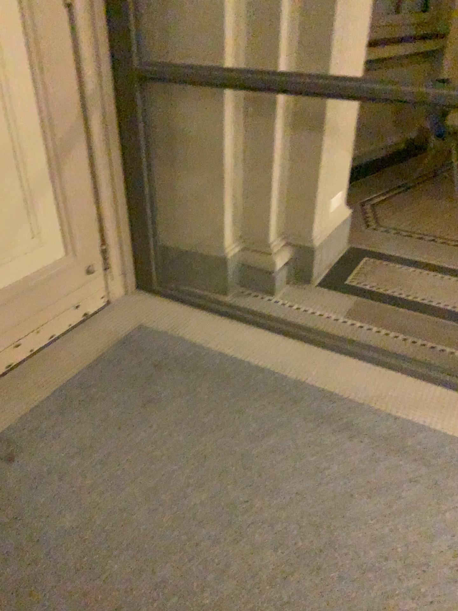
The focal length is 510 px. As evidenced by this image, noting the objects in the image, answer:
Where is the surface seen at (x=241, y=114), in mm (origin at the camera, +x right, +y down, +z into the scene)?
(63, -901, 2471)

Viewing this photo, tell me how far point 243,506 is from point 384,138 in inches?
161

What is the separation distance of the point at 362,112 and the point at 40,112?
10.8 ft

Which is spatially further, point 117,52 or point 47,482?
point 117,52

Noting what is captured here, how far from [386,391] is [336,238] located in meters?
1.33

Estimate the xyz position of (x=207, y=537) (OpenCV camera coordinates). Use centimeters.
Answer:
(-6, 74, 156)

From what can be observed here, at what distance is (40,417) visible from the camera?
2.01 metres

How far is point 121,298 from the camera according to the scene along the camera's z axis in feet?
9.15

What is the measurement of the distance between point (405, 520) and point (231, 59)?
200cm

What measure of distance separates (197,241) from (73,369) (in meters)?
0.98

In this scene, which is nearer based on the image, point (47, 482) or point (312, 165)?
point (47, 482)

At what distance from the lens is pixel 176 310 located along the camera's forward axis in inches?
106

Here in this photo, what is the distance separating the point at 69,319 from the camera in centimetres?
250

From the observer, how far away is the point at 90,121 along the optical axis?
232 cm

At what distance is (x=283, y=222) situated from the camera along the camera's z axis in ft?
9.07

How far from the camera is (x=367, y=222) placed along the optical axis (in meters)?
3.75

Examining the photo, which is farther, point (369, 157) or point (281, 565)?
point (369, 157)

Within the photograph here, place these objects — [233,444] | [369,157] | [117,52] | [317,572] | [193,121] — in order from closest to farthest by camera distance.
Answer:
1. [317,572]
2. [233,444]
3. [117,52]
4. [193,121]
5. [369,157]

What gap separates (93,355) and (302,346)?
99 cm

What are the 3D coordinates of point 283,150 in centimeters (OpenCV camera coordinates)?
(28, -75, 255)

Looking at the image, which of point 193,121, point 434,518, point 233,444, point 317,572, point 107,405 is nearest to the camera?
point 317,572

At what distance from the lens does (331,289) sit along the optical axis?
2918mm

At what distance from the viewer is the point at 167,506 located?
166 cm
